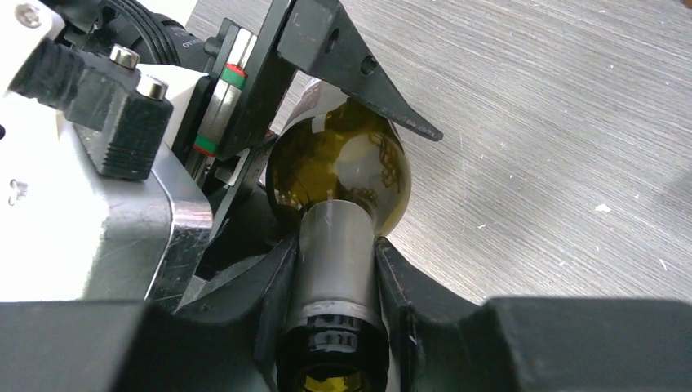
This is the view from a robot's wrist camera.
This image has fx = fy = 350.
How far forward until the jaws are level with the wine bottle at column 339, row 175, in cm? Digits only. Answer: 2.2
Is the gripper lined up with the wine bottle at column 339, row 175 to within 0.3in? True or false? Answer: false
